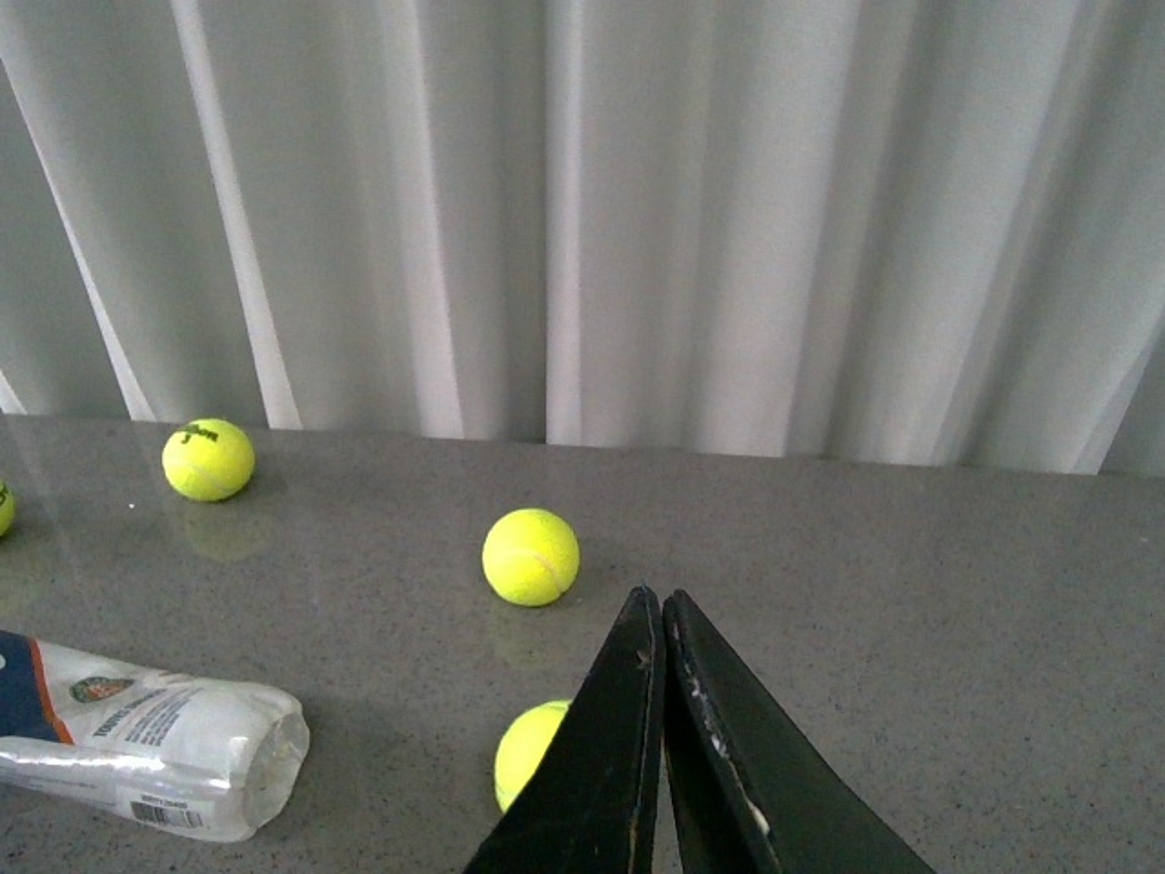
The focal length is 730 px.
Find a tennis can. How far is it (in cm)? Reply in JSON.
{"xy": [153, 743], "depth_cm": 33.4}
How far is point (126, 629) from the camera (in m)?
0.488
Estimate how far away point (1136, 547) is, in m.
0.594
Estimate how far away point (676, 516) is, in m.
0.614
